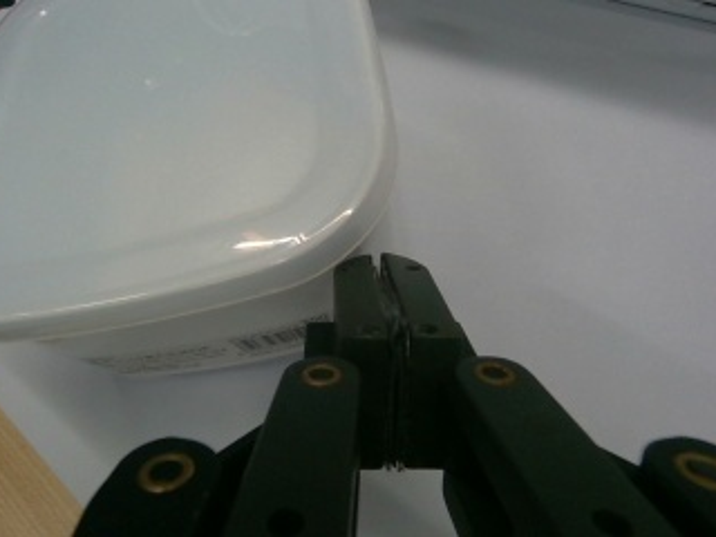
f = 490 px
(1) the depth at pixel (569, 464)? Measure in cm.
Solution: About 5.3 cm from the camera.
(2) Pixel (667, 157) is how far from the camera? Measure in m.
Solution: Looks like 0.158 m.
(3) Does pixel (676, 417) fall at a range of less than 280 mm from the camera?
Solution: yes
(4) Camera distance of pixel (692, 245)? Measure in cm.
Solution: About 14.5 cm from the camera.
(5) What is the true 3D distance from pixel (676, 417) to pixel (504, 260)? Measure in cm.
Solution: About 6.0 cm.
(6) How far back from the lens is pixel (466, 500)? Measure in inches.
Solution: I'd estimate 2.7 in.
